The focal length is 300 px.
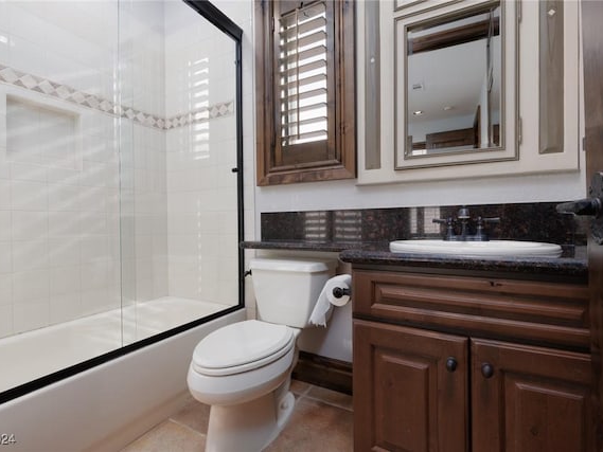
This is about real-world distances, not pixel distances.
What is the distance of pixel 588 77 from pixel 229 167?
1.80 metres

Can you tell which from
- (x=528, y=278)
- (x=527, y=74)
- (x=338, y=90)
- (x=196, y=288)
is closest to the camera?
(x=528, y=278)

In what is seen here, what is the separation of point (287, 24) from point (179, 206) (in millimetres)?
1428

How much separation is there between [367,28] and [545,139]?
949 millimetres

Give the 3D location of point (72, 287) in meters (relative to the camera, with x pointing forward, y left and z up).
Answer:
(1.84, 1.44, -0.38)

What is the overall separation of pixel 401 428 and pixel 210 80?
2256 mm

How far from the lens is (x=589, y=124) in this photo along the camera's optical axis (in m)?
0.51

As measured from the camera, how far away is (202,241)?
7.16 feet

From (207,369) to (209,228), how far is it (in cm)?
125

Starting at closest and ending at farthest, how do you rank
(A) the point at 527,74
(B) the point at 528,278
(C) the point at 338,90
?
(B) the point at 528,278, (A) the point at 527,74, (C) the point at 338,90

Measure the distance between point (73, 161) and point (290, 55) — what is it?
1.50 metres

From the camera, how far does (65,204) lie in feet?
5.95

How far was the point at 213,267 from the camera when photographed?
2.13m

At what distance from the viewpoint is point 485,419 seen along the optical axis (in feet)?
2.68

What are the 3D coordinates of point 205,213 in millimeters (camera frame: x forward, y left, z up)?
(2169, 707, 93)

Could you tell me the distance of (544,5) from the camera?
120 centimetres

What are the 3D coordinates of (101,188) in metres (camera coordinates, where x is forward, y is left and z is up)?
(1.95, 1.33, 0.25)

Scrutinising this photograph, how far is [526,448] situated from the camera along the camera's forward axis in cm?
78

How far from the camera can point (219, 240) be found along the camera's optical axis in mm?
2086

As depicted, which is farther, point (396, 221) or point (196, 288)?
point (196, 288)

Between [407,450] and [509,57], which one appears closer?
[407,450]

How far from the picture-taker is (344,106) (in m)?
1.56

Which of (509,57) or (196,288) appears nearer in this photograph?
(509,57)
